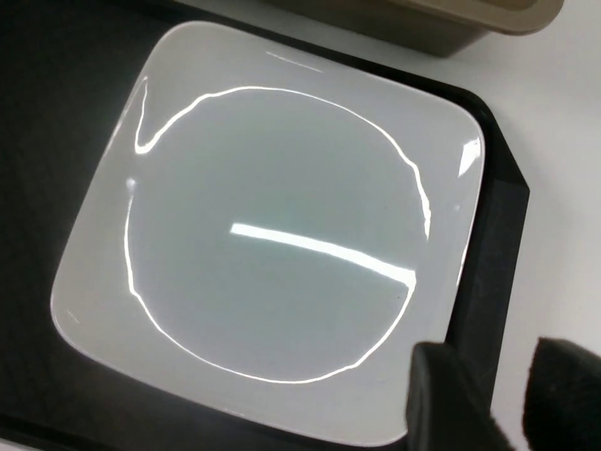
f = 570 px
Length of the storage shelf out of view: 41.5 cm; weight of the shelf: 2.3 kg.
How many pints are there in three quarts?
Six pints
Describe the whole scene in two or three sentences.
A shiny, pale, square dish with rounded corners sits on a black tray, with bright reflections of light on its surface. Part of a brownish container shows at the top, on a white surface. Blurry dark gripper fingers are visible at the lower right.
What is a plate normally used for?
It is normally used for serving or holding food.
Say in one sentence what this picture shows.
The picture shows a glossy, light-coloured square dish resting on a black tray, seen from above.
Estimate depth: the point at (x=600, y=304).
39.2 centimeters.
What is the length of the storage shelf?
41.5 cm
